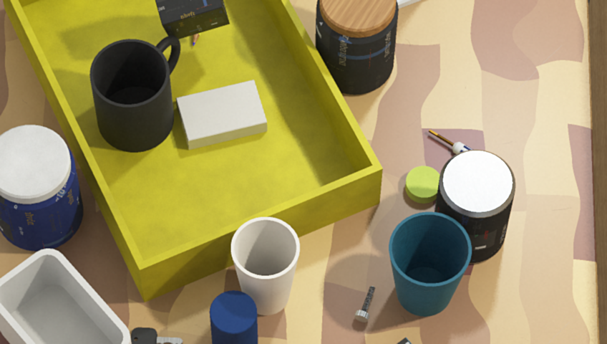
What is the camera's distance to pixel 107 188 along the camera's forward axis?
197.1cm

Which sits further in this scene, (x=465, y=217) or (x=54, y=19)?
(x=54, y=19)

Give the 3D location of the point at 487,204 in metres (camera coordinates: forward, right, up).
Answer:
(1.926, 0.176, -0.031)

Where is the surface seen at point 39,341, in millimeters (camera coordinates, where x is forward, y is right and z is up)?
(1972, -258, -166)

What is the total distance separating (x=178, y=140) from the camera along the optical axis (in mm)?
2079

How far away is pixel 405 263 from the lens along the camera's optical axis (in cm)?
199.2

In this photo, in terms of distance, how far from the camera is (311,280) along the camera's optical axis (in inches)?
79.07

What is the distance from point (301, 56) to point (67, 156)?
289mm

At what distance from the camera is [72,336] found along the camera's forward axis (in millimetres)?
1975

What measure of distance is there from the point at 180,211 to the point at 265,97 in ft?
0.52

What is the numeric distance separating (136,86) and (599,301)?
0.75 m

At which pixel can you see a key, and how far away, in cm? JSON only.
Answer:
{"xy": [151, 337], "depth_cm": 197.4}

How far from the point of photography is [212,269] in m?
2.00

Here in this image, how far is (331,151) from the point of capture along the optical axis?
2.07 m

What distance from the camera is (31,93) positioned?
2108mm

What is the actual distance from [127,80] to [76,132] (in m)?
0.12

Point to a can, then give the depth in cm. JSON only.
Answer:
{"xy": [478, 198], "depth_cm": 192.9}

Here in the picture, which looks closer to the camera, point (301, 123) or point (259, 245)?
point (259, 245)
